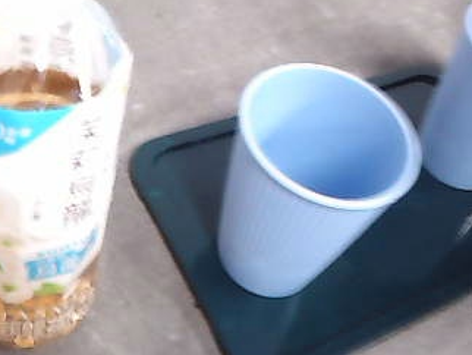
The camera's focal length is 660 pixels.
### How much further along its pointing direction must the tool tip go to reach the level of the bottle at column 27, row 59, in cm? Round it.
8 centimetres or so.

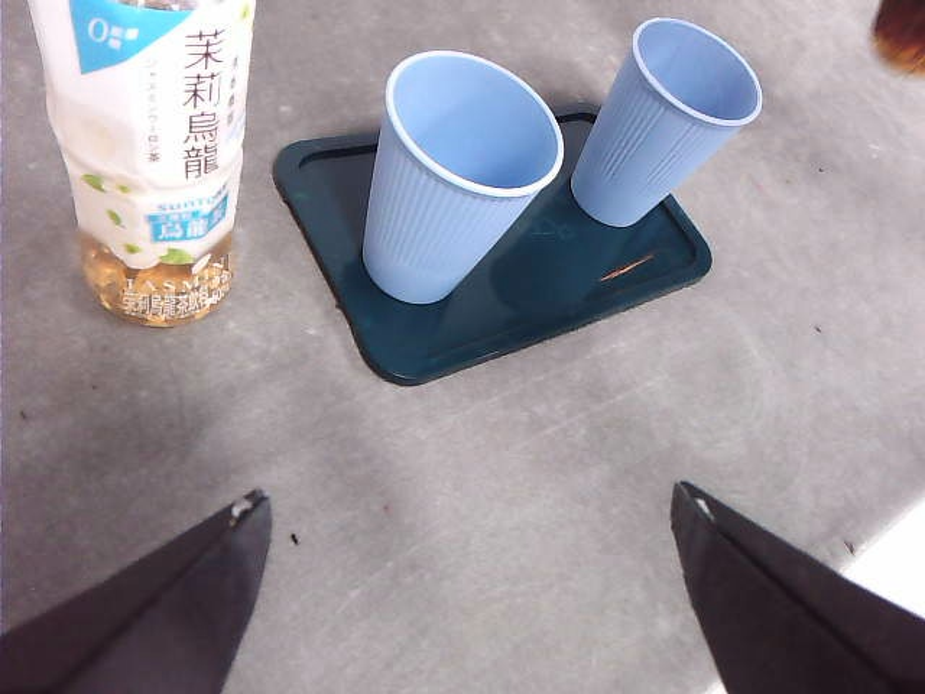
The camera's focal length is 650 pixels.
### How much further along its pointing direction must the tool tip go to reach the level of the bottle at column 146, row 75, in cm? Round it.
10 centimetres or so.

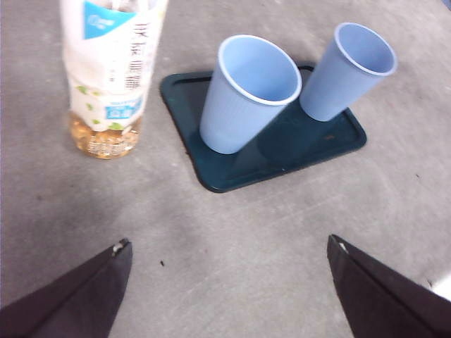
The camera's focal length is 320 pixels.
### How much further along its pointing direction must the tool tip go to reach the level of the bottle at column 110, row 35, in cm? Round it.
10 centimetres or so.

